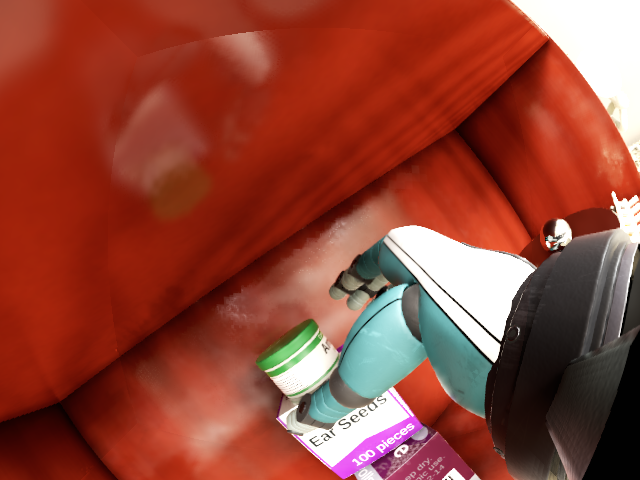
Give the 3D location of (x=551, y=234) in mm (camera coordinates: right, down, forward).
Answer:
(140, -3, 122)

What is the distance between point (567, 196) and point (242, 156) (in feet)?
2.05

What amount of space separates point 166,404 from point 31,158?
301mm

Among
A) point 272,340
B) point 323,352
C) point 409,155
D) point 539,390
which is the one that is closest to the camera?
point 539,390

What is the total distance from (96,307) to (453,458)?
29.4 cm

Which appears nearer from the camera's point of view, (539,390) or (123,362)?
(539,390)

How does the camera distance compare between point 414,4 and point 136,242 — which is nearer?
point 414,4

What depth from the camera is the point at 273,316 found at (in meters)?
0.30

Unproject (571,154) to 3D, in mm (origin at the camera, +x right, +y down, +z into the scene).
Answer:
(490, -167, 345)

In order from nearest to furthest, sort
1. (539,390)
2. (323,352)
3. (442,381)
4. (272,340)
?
(539,390)
(442,381)
(323,352)
(272,340)

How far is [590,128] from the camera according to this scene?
285 millimetres

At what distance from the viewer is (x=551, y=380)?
27 millimetres

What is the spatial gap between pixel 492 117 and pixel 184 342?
0.66 metres

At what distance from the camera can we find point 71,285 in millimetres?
73

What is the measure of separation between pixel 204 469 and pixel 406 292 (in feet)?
1.05

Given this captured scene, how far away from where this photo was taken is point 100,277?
87mm

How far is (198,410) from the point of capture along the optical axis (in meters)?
0.24

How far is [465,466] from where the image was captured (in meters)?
0.17

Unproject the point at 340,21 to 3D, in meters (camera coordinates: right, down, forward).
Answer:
(0.006, -0.063, 0.060)

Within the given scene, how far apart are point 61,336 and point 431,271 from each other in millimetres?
179

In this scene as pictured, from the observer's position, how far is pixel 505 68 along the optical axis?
0.27 meters

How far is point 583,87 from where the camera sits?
256mm

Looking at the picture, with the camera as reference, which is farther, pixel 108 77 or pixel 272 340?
pixel 272 340
